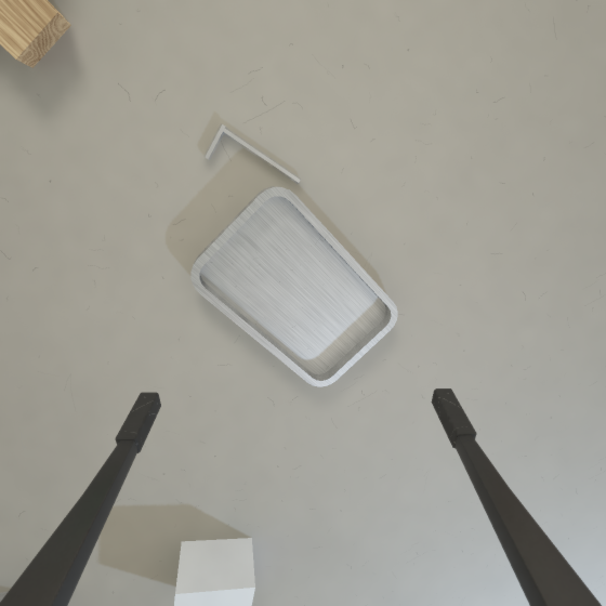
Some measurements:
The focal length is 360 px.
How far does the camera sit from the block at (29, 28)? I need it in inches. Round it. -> That's 6 in.
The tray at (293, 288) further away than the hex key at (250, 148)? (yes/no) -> yes
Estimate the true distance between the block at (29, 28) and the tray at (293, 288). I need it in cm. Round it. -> Looks like 18 cm.
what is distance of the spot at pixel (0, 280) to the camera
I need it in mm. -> Estimated at 205 mm.
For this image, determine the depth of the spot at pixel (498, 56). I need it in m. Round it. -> Looks like 0.22 m.
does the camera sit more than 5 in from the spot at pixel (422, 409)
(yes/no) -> yes
